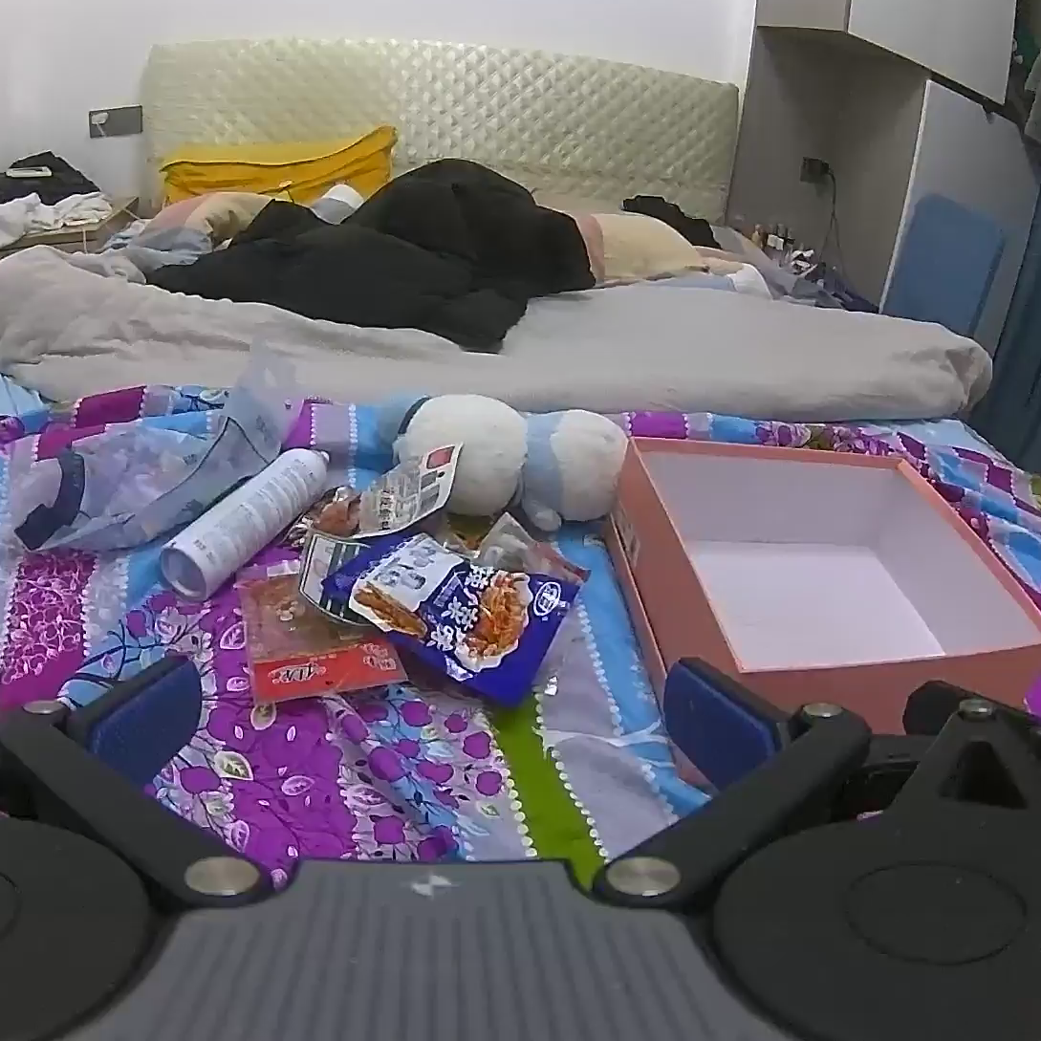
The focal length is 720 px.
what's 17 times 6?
17 times 6 is 102.
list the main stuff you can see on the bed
spray can, snack packets, plush toy, open box, clear plastic bag, bedding, black clothing
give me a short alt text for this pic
A robot gripper faces a messy bed with assorted items on a colourful patterned sheet.
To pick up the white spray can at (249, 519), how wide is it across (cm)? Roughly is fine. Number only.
6
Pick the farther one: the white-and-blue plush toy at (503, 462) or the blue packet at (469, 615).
white-and-blue plush toy
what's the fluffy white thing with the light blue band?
It looks like a plush toy lying on the bed.
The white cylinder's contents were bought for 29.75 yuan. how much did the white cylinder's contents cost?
They cost 29.75 yuan.
